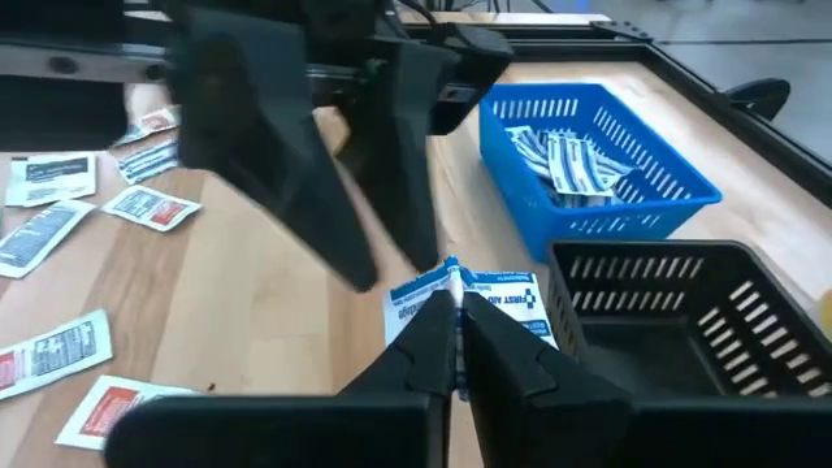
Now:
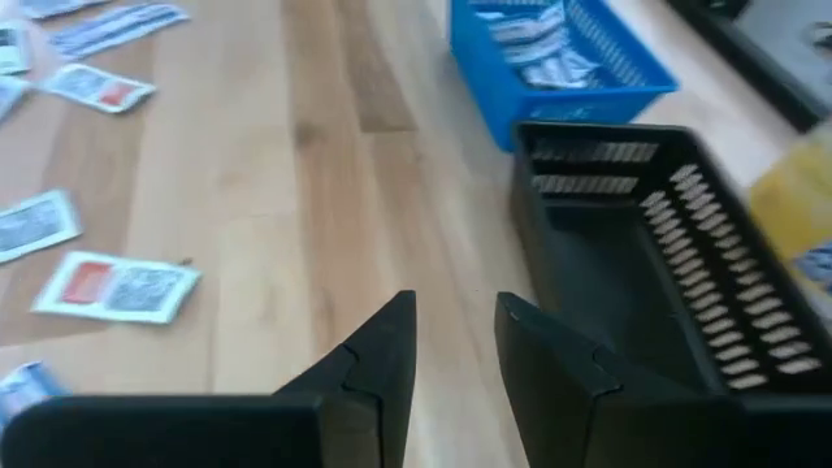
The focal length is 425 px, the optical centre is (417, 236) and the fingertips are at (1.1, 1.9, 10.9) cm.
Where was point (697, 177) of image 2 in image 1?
[754, 296]
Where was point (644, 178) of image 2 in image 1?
[690, 293]
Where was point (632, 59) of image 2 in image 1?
[670, 172]
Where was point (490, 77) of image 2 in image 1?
[521, 190]
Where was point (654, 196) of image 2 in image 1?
[706, 314]
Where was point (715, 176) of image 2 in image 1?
[775, 295]
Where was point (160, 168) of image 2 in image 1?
[198, 286]
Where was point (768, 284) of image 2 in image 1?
out of view
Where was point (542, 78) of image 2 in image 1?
[574, 189]
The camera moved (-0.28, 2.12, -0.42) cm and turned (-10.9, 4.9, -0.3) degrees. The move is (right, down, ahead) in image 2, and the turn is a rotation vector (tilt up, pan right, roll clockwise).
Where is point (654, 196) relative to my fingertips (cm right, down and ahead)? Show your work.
Match in image 1: (706, 314)
Lens distortion: small
Without the rotation = (706, 314) rotated by (10.9, -4.9, 0.3) degrees = (651, 232)
Parallax in y = 232 - 196 = 36 px
Pixels from centre = 232 - 236 = -4 px
Depth = (focal length * move down - pixels from centre * move ahead) / parallax = (425 * 2.12 - (-4) * (-0.42)) / 36 = (901 - 1.68) / 36 = 899.32 / 36 = 25.0 cm
Right of the camera ~ 14.1 cm
Down from the camera ~ -2.4 cm
From the fingertips = (right, down, depth) - fingertips = (14.1, -2.4, 25.0) - (1.1, 1.9, 10.9) = (13.0, -4.3, 14.1) cm
Is that point where the fingertips would close? no
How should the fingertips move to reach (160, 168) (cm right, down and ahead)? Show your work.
Match in image 1: (198, 286)
Lens distortion: small
Without the rotation = (198, 286) rotated by (10.9, -4.9, 0.3) degrees = (151, 204)
Parallax in y = 204 - 168 = 36 px
Pixels from centre = 204 - 236 = -32 px
Depth = (focal length * move down - pixels from centre * move ahead) / parallax = (425 * 2.12 - (-32) * (-0.42)) / 36 = (901 - 13.44) / 36 = 887.56 / 36 = 24.7 cm
Right of the camera ~ -15.1 cm
Down from the camera ~ -4.0 cm
From the fingertips = (right, down, depth) - fingertips = (-15.1, -4.0, 24.7) - (1.1, 1.9, 10.9) = (-16.2, -5.9, 13.8) cm
Is that point where the fingertips would close? no
